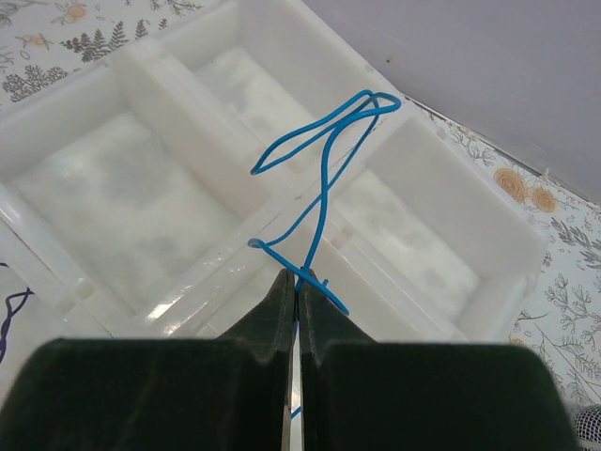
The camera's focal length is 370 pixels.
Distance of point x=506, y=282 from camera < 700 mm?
yes
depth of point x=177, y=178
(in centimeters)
Looks like 28.4 cm.
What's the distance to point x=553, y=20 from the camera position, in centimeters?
The depth is 28.9 cm.
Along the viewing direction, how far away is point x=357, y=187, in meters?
Roughly 0.322 m.
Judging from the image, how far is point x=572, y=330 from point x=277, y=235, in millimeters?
303 mm
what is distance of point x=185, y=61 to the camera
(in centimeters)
Estimated at 30.2 cm.
